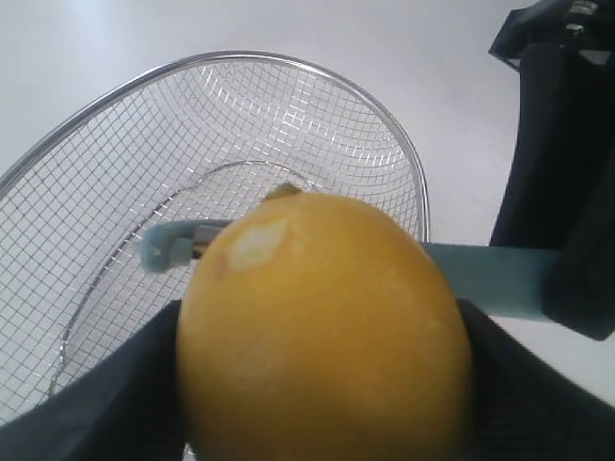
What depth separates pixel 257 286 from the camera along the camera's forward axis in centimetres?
8.9

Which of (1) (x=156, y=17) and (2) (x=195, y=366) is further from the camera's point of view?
(1) (x=156, y=17)

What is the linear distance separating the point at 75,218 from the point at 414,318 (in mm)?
269

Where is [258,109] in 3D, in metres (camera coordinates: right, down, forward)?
(-0.033, -0.082, 0.352)

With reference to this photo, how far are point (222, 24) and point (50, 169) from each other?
0.708 feet

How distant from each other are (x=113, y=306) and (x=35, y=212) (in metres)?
0.067

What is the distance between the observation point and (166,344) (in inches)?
3.78

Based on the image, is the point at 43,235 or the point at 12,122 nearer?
the point at 43,235

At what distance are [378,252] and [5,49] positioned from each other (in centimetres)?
41.8

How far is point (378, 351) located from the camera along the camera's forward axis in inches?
3.39

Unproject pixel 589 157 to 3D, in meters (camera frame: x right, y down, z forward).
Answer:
(0.077, -0.020, 0.143)

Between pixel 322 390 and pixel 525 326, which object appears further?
pixel 525 326

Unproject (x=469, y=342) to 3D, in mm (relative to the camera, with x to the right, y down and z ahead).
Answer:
(30, 20, 98)

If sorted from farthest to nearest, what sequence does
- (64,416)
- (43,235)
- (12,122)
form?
(12,122)
(43,235)
(64,416)

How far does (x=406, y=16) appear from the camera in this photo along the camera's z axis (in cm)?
47.3

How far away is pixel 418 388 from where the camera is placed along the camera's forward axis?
86mm

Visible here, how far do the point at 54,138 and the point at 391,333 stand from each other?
0.840 feet

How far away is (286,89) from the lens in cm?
34.5

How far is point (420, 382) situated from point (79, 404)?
51 mm

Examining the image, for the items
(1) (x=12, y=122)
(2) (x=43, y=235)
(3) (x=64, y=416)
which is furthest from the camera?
(1) (x=12, y=122)

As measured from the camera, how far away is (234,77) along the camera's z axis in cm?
34.0

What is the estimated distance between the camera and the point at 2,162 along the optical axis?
348 millimetres

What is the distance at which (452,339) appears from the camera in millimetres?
93
